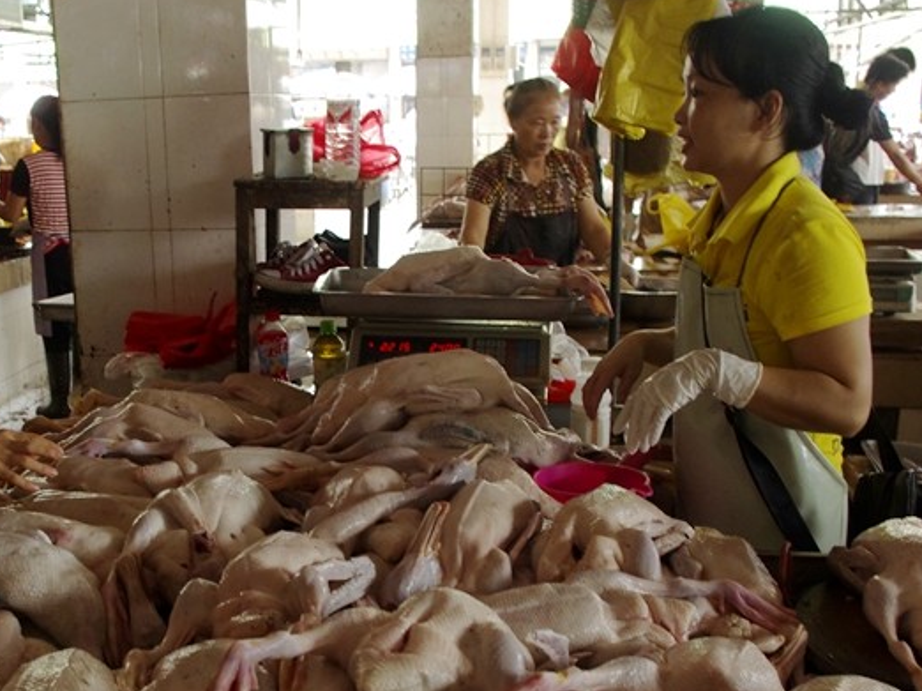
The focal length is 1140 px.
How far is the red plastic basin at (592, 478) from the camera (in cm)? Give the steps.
Edge pixels: (536, 484), (649, 476)
Physical span ≈ 25.1 cm
Span in the image = √((649 - 536)² + (484 - 476)²) = 113 px
Distance = focal length · physical span / span in the image = 1140 · 25.1 / 113 = 253.2 cm
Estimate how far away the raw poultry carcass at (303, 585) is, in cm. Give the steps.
Edge pixels: (214, 607), (376, 570)
Physical span ≈ 25.7 cm
Span in the image = √((376 - 214)² + (607 - 570)²) = 166 px
Distance = focal length · physical span / span in the image = 1140 · 25.7 / 166 = 176.5 cm
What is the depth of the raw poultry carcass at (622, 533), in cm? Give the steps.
Edge pixels: (536, 539), (692, 535)
Physical span ≈ 26.6 cm
Span in the image = √((692 - 536)² + (539 - 535)²) = 156 px
Distance = focal length · physical span / span in the image = 1140 · 26.6 / 156 = 194.4 cm
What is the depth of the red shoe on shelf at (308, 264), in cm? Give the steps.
Edge pixels: (256, 275), (349, 251)
Physical span ≈ 35.2 cm
Span in the image = √((349 - 256)² + (275 - 251)²) = 96 px
Distance = focal length · physical span / span in the image = 1140 · 35.2 / 96 = 418.0 cm
